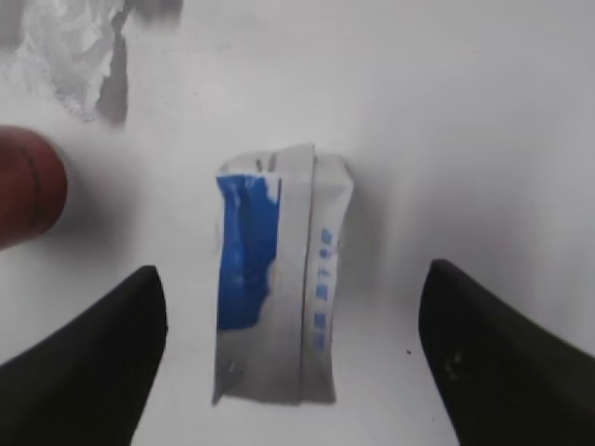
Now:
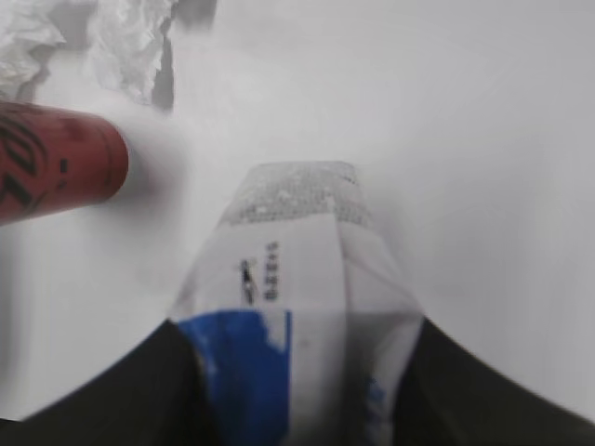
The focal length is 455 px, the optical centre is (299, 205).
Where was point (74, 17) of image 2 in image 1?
[2, 4]
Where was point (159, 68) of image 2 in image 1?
[107, 74]
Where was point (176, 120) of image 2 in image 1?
[127, 136]
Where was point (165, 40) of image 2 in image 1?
[118, 38]
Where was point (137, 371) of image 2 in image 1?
on the gripper
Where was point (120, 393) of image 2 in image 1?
on the gripper
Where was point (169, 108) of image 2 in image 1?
[120, 121]
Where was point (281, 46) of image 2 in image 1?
[263, 54]
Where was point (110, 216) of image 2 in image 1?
[44, 252]
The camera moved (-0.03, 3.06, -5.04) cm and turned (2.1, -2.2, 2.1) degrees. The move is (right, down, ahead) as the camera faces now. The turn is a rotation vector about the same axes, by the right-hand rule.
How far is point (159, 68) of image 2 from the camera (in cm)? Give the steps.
Same point in image 1: (107, 74)
Lens distortion: small
Without the rotation = (107, 74) rotated by (-2.1, 2.2, -2.1) degrees = (125, 100)
Parallax in x = 125 − 159 = -34 px
Pixels from centre = 125 − 299 = -174 px
Depth = (focal length × move right − pixels from centre × move ahead) / parallax = (455 × (-0.03) − (-174) × (-5.04)) / (-34) = (-13.65 − 876.96) / (-34) = -890.61 / (-34) = 26.2 cm
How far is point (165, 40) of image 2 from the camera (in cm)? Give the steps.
Same point in image 1: (118, 38)
Lens distortion: small
Without the rotation = (118, 38) rotated by (-2.1, 2.2, -2.1) degrees = (135, 65)
Parallax in x = 135 − 165 = -30 px
Pixels from centre = 135 − 299 = -164 px
Depth = (focal length × move right − pixels from centre × move ahead) / parallax = (455 × (-0.03) − (-164) × (-5.04)) / (-30) = (-13.65 − 826.56) / (-30) = -840.21 / (-30) = 28.0 cm
